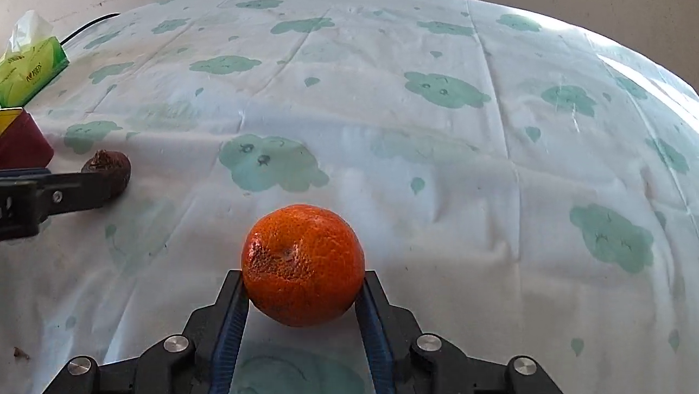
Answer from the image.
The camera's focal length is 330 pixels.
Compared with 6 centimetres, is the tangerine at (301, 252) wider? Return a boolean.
false
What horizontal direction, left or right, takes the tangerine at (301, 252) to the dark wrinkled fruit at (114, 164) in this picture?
left
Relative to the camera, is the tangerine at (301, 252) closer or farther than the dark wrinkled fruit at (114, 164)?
closer
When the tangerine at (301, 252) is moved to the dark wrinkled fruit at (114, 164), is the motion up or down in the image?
up
